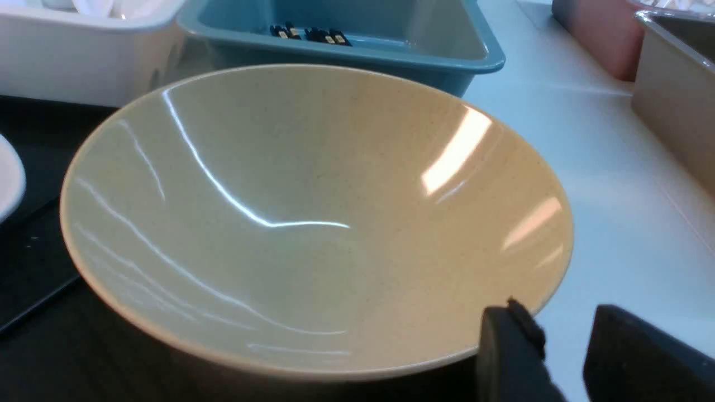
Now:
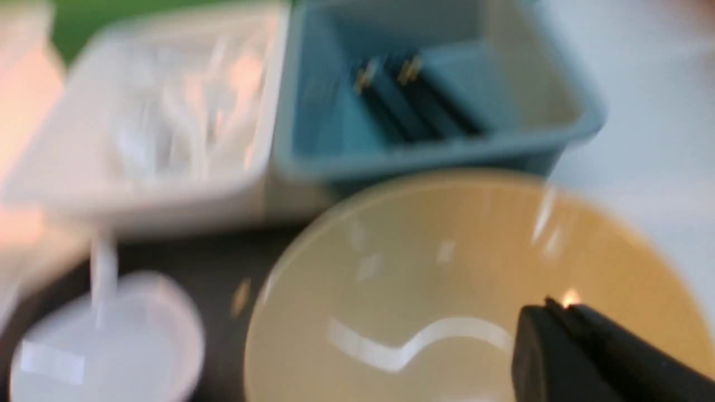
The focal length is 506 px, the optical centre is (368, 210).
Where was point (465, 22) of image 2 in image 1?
[390, 17]
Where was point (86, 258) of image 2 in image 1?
out of view
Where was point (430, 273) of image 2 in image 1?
[318, 162]
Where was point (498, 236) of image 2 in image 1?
[394, 136]
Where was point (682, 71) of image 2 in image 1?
[566, 99]
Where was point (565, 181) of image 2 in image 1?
hidden
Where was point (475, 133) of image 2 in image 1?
hidden
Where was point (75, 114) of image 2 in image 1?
out of view
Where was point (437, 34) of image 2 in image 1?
[363, 21]
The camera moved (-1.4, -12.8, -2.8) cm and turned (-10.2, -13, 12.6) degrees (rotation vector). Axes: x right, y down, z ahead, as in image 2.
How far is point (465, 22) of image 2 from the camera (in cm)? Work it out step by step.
Same point in image 1: (390, 17)
Lens distortion: small
Corrected for the turn = (390, 17) rotated by (10.2, 13, -12.6) degrees = (456, -116)
Shift in y = -116 - 22 = -138 px
Pixels from centre = -116 - 210 = -326 px
Depth = (focal length * move down - pixels from centre * move ahead) / shift = (506 * (-12.8) - (-326) * (-2.8)) / (-138) = (-6476.8 - 912.8) / (-138) = -7389.6 / (-138) = 53.5 cm
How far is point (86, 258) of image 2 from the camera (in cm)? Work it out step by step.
Same point in image 1: out of view, so can't triangulate
Depth ~ 42.4 cm
